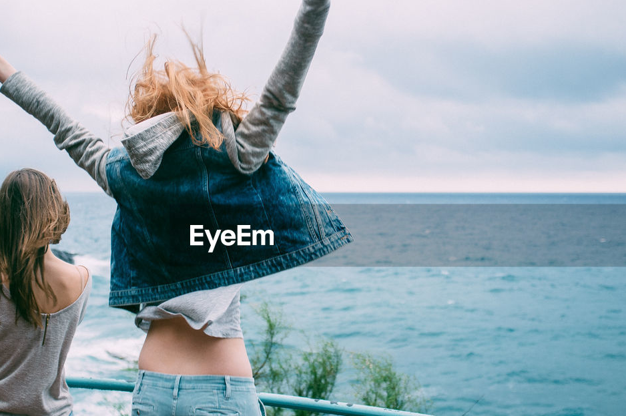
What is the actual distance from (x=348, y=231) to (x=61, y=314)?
2.84 feet

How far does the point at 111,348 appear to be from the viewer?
19078 millimetres

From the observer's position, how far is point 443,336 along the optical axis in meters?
30.5

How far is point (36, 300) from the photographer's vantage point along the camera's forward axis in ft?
5.54

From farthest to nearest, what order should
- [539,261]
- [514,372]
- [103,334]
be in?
[539,261] → [514,372] → [103,334]

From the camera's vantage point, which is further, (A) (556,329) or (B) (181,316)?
(A) (556,329)

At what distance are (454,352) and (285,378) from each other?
61.9ft

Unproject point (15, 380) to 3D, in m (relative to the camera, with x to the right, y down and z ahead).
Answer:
(-0.80, 0.46, 1.71)

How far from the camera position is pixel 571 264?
6118 cm

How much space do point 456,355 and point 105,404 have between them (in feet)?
57.0

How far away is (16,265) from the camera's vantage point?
5.46ft

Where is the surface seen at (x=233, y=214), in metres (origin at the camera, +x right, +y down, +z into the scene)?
(-0.16, 0.01, 1.31)

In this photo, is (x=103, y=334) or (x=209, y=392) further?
(x=103, y=334)

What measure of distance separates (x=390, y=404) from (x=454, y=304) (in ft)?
100

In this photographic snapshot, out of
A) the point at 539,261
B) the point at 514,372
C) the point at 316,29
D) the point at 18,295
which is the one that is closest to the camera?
the point at 316,29

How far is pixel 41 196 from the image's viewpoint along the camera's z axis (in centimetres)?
174

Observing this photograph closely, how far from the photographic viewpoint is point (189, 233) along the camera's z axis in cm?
133

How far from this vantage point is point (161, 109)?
1347 millimetres

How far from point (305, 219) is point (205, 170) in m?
0.23

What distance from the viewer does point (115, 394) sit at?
1334 cm

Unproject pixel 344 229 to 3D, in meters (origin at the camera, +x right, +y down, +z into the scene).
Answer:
(0.07, 0.05, 1.40)

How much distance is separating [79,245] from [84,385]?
193ft

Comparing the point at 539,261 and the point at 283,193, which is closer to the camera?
the point at 283,193
